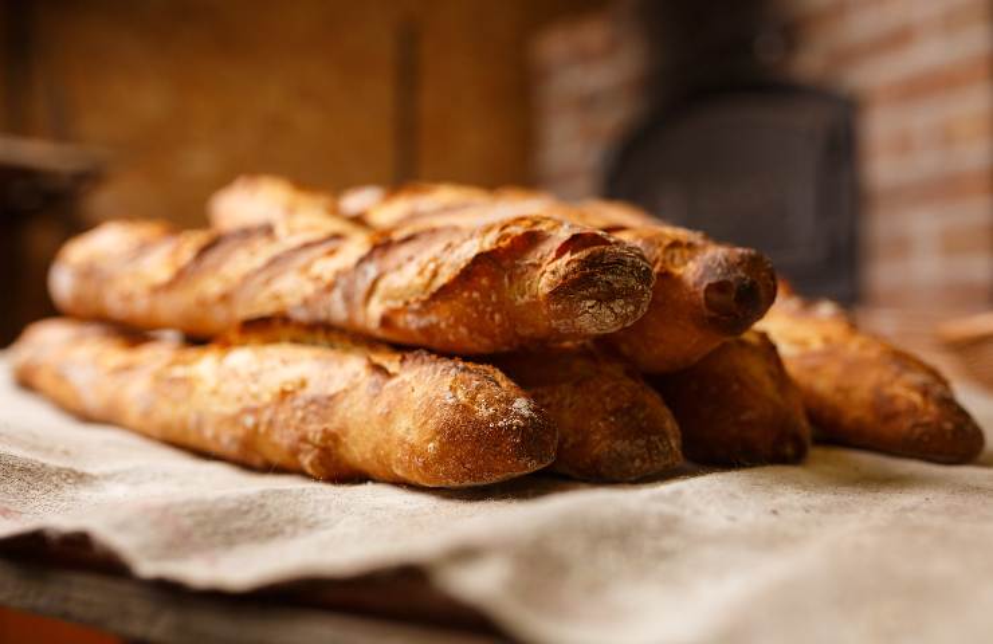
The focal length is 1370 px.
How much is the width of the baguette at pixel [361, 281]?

2.2 inches

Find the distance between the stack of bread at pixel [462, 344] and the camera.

29.5 inches

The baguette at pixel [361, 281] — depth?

31.5 inches

